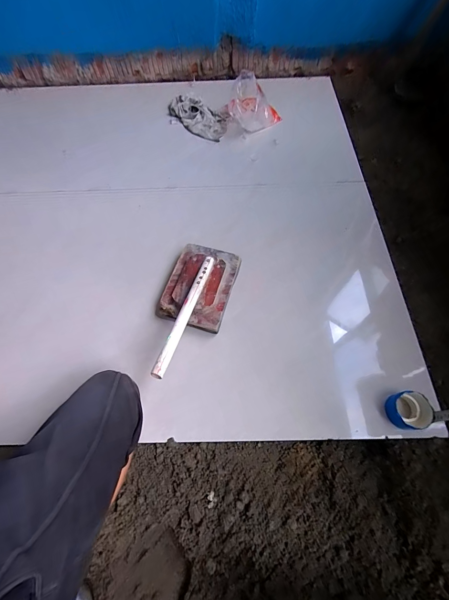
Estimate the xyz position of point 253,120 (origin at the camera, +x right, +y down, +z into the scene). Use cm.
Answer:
(10.5, -65.2, 103.4)

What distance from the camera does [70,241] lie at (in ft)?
3.046

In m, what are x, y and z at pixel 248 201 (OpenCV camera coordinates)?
(0.077, -0.311, 0.897)

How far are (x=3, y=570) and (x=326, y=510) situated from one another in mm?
522

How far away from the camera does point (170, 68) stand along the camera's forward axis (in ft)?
3.886

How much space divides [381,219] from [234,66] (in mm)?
916

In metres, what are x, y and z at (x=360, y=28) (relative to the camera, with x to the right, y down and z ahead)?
(0.520, -1.039, 1.104)

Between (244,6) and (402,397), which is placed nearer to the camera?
(402,397)

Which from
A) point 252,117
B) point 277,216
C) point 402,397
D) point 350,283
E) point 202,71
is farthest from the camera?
point 202,71

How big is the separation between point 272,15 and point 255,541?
5.330ft

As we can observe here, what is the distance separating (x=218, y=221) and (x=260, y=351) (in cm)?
42.9

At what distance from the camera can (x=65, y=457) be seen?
41.1 cm

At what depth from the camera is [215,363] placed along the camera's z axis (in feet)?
2.254

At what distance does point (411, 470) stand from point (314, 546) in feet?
0.776

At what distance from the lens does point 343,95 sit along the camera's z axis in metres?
1.194

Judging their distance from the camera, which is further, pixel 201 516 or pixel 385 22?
pixel 385 22

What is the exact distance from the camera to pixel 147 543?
0.539 metres

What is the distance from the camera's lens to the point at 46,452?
16.35 inches

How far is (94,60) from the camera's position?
112.2 cm

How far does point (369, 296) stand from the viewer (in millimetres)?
729

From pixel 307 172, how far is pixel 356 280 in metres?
0.435

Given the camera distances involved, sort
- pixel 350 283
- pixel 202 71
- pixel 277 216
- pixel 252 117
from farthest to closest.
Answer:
1. pixel 202 71
2. pixel 252 117
3. pixel 277 216
4. pixel 350 283
